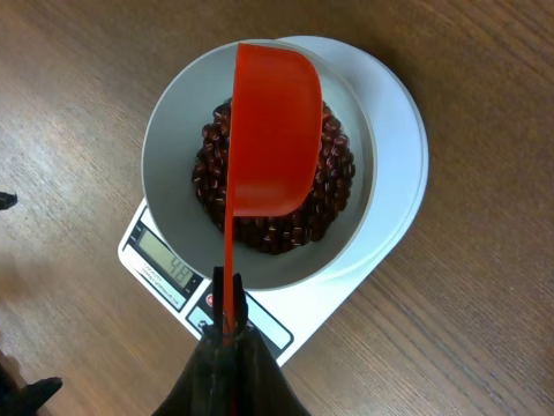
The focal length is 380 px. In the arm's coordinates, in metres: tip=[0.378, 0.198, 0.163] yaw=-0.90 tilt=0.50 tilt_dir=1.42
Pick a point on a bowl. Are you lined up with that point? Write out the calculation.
Bowl: pixel (201, 87)
Spot straight below the gripper: (304, 268)
Error right in the image ≈ -0.060 m
Error up in the image ≈ 0.092 m
Image right, in the arm's axes = (cos(yaw), sin(yaw)) = (cos(-0.90), sin(-0.90)) = (0.622, -0.783)
Image up, in the arm's axes = (-sin(yaw), cos(yaw)) = (0.783, 0.622)
Move = error right × image right + error up × image up = -0.060 × (0.622, -0.783) + 0.092 × (0.783, 0.622) = (0.035, 0.104) m
Goal = tip + move = (0.378, 0.198) + (0.035, 0.104) = (0.413, 0.302) m
Distance to move = √(0.035² + 0.104²) = 0.110 m
Lined up (within 0.02 m)? 0.110 ≥ 0.02, so no
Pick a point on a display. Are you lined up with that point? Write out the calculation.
Display: pixel (155, 249)
Spot straight below the gripper: (304, 268)
Error right in the image ≈ -0.127 m
Error up in the image ≈ -0.010 m (measured in the arm's xy plane; from this camera angle, the point appears above the landing spot)
Image right, in the arm's axes = (cos(yaw), sin(yaw)) = (cos(-0.90), sin(-0.90)) = (0.622, -0.783)
Image up, in the arm's axes = (-sin(yaw), cos(yaw)) = (0.783, 0.622)
Move = error right × image right + error up × image up = -0.127 × (0.622, -0.783) + (-0.010) × (0.783, 0.622) = (-0.087, 0.093) m
Goal = tip + move = (0.378, 0.198) + (-0.087, 0.093) = (0.291, 0.291) m
Distance to move = √((-0.087)² + 0.093²) = 0.127 m
Lined up (within 0.02 m)? 0.127 ≥ 0.02, so no
